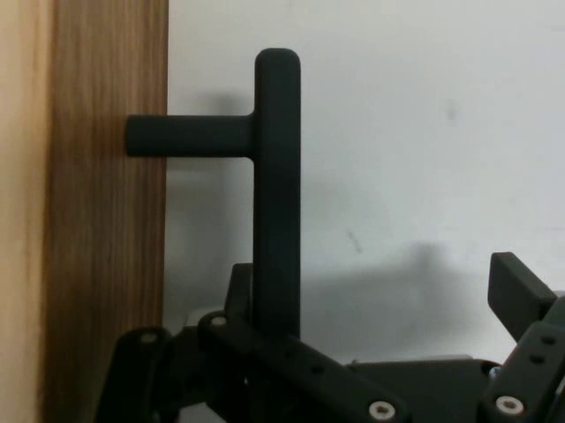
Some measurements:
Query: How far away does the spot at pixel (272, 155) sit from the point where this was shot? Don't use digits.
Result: one hundred thirty-nine millimetres
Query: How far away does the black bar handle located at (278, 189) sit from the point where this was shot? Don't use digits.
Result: one hundred thirty-nine millimetres
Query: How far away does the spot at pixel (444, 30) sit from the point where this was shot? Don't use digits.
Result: two hundred twenty-one millimetres
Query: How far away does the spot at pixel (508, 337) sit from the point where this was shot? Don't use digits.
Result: two hundred ten millimetres
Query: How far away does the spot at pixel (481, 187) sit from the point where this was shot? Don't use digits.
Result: two hundred sixteen millimetres
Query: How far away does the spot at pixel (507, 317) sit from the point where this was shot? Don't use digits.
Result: one hundred seventy-one millimetres
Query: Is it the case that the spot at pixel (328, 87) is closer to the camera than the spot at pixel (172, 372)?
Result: no
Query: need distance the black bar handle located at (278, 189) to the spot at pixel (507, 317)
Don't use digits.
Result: eighty-nine millimetres
